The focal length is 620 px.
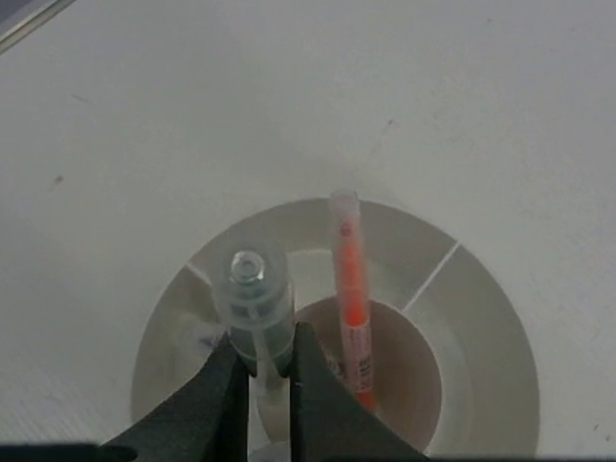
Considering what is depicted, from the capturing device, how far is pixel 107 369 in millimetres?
301

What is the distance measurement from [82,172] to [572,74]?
0.949 feet

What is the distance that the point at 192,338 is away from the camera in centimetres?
22.2

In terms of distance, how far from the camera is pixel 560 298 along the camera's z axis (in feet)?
1.080

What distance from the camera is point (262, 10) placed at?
371 mm

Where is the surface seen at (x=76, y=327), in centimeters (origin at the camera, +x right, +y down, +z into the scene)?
(-11.7, 4.9, 30.6)

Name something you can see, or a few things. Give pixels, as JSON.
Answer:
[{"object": "orange pen", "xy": [350, 300]}, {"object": "grey pen", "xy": [256, 305]}]

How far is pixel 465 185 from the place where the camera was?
1.134 feet

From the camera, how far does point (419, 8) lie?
14.94 inches

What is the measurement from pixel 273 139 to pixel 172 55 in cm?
7.7

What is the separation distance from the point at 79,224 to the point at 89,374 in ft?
0.258

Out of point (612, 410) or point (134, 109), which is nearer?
point (612, 410)

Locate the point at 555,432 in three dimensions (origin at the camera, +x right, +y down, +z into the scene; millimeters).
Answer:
(126, 103, 307)

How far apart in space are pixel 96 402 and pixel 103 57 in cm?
19.2

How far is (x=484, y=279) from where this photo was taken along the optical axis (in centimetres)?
23.1

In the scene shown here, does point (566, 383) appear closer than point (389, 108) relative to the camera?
Yes

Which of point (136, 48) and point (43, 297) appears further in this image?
point (136, 48)

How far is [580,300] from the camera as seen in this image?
330 millimetres
